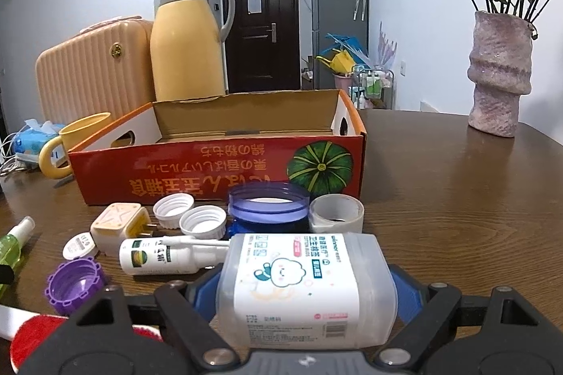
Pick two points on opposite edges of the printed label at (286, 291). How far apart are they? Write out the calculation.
Actual span ≈ 5.0 cm
Edges: (234, 291), (357, 291)
Apparent span = 357 - 234 = 123 px
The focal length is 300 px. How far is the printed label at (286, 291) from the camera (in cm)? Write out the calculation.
Distance = focal length · actual span / apparent span = 300 · 5.0 / 123 = 12.2 cm
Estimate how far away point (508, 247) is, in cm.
22.5
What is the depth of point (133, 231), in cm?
21.6
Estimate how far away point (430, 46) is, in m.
1.262
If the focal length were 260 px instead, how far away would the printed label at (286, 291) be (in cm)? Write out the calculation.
Distance = focal length · actual span / apparent span = 260 · 5.0 / 123 = 10.6 cm
